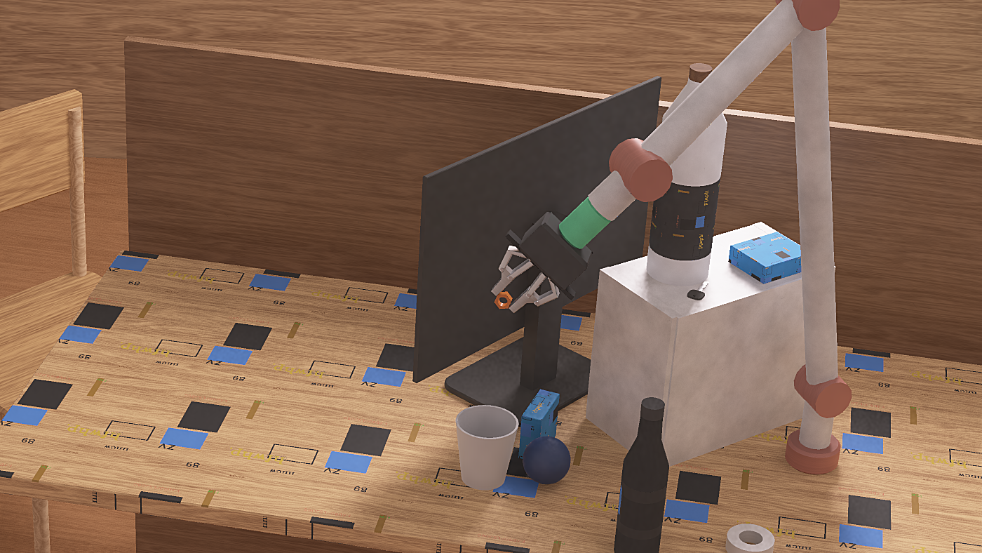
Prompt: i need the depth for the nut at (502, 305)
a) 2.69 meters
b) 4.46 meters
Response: a) 2.69 meters

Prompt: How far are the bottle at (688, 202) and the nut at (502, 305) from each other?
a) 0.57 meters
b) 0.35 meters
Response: b) 0.35 meters

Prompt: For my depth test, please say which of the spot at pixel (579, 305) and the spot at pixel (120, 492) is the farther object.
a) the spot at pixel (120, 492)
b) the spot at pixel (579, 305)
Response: b) the spot at pixel (579, 305)

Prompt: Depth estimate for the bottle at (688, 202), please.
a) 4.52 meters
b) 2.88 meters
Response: b) 2.88 meters

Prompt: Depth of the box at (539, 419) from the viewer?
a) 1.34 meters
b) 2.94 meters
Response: b) 2.94 meters

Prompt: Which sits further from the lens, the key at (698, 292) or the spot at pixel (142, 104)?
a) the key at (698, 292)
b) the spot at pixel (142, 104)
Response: b) the spot at pixel (142, 104)

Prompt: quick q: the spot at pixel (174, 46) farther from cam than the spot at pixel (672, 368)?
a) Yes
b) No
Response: a) Yes

